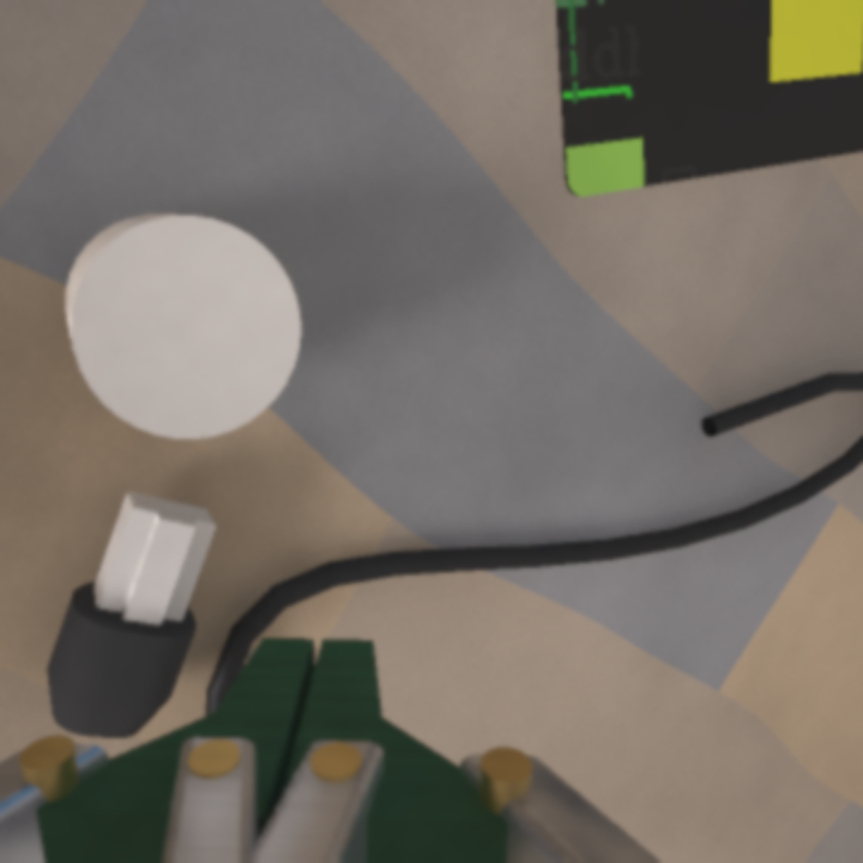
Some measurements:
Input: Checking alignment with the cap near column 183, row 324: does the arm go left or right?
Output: left
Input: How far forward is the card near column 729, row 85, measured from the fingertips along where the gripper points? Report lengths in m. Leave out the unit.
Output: 0.069
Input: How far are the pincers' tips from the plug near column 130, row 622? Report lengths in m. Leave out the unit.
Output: 0.028
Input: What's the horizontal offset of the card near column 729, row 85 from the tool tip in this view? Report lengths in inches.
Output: 2.6 right
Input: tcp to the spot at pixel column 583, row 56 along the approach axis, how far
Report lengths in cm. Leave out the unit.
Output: 5.5
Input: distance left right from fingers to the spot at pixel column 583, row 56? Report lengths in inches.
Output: 1.5 right
